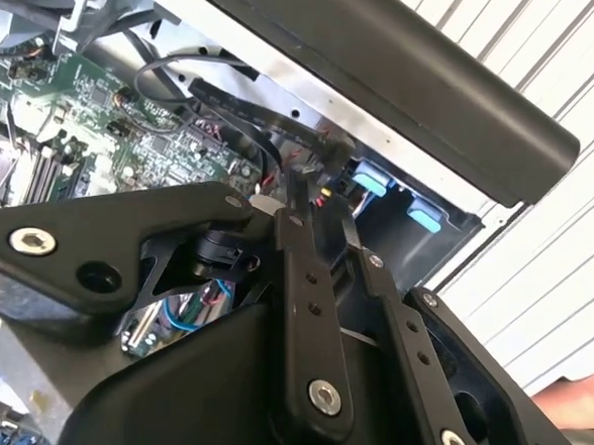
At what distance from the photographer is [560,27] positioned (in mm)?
273

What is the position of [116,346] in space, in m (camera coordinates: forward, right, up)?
(0.072, -0.032, -0.022)

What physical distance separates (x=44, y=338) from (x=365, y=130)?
130mm

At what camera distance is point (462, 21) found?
0.28m

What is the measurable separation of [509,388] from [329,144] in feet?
0.31

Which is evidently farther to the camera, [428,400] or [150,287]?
[150,287]

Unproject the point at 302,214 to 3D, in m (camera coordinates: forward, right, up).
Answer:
(0.132, 0.002, 0.003)

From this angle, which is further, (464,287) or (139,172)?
(464,287)

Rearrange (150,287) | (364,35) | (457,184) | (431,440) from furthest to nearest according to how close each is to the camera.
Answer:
1. (457,184)
2. (364,35)
3. (150,287)
4. (431,440)

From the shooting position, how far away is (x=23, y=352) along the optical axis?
2.53 inches

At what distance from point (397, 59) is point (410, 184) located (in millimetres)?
58

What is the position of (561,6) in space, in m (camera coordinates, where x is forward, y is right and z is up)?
(0.266, 0.180, 0.147)

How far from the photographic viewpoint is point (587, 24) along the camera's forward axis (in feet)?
0.89

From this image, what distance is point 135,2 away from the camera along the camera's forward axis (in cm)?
20.2

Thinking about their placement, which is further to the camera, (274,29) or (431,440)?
(274,29)

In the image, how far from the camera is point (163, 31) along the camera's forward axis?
21.8cm

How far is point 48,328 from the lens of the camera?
0.218ft

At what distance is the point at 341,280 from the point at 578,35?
27.7cm

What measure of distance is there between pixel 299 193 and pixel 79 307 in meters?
0.09

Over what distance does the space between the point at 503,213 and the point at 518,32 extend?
18.1cm

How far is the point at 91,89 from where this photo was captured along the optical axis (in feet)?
1.05

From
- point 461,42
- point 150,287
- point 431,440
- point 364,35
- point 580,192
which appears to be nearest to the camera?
point 431,440

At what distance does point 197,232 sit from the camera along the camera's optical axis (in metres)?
0.10
